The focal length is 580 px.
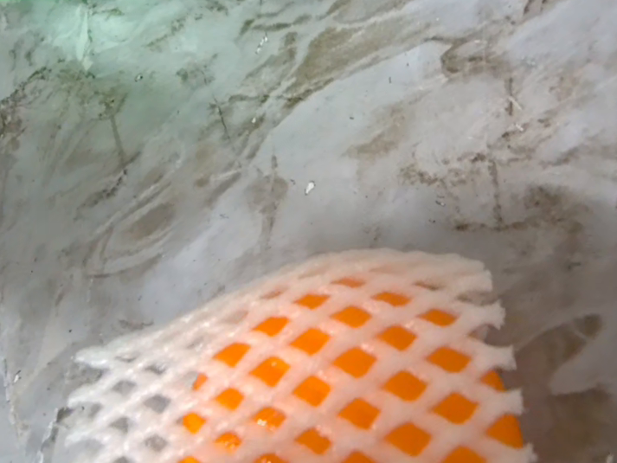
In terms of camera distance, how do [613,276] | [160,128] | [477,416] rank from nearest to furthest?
[477,416] < [613,276] < [160,128]

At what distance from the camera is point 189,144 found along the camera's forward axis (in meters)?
0.232

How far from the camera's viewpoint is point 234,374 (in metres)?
0.119

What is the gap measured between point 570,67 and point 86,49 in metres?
0.216

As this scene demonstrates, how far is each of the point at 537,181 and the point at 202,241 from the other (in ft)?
0.400

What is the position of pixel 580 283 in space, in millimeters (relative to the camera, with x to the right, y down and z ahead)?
(70, 12, 140)

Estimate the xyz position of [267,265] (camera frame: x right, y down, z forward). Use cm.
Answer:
(-1.2, 1.0, 20.0)

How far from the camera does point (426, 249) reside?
6.55 inches

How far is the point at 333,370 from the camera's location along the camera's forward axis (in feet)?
0.353

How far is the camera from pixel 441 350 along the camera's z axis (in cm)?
10.2

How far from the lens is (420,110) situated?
0.577 feet

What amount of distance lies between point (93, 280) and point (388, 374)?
0.176 m

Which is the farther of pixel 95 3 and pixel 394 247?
pixel 95 3

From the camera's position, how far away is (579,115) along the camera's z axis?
14.7 centimetres

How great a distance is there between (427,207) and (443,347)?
0.073 m

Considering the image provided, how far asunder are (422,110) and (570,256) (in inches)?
2.44

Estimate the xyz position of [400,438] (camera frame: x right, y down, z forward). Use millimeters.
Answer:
(16, 33, 98)

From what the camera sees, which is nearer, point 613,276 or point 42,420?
point 613,276

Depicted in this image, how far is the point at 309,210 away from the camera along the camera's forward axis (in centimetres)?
19.4

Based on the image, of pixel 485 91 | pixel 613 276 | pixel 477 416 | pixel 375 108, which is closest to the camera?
pixel 477 416

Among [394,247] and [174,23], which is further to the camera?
[174,23]

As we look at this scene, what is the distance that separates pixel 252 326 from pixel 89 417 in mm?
55

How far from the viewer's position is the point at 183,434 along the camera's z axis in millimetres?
118
